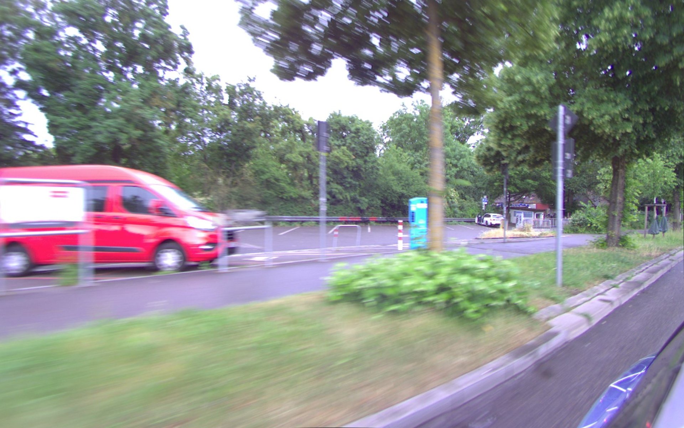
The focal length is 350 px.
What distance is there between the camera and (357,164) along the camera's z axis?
1124 inches

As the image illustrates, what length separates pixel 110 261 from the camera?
7440 mm

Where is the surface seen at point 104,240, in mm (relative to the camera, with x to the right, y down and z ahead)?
(-4839, 613, 7348)

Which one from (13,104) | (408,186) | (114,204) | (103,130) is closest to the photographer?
(114,204)

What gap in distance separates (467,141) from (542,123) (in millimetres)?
45101

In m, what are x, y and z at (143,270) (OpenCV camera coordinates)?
(-4.36, 1.30, 7.95)

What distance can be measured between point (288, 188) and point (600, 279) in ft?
66.7

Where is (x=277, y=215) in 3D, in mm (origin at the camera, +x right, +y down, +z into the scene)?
(-4196, 349, 24856)

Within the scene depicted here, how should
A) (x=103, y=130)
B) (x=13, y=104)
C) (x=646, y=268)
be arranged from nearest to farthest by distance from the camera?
(x=646, y=268) < (x=103, y=130) < (x=13, y=104)

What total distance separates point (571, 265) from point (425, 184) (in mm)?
25297

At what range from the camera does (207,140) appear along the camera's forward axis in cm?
2679

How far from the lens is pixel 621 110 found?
9.91 m

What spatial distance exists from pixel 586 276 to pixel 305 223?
20.8m

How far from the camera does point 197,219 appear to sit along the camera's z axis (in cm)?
747

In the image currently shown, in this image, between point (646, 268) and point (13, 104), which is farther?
point (13, 104)

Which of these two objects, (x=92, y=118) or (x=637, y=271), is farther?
(x=92, y=118)

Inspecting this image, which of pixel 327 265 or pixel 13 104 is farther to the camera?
pixel 13 104

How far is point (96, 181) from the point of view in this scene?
7.57m

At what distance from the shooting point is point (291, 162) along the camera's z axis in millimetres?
25339

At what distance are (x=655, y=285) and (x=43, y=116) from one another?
23365mm

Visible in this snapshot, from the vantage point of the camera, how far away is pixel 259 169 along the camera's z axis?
25.8 meters

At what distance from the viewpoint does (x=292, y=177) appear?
89.1 feet

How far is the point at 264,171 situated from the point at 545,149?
17.5m
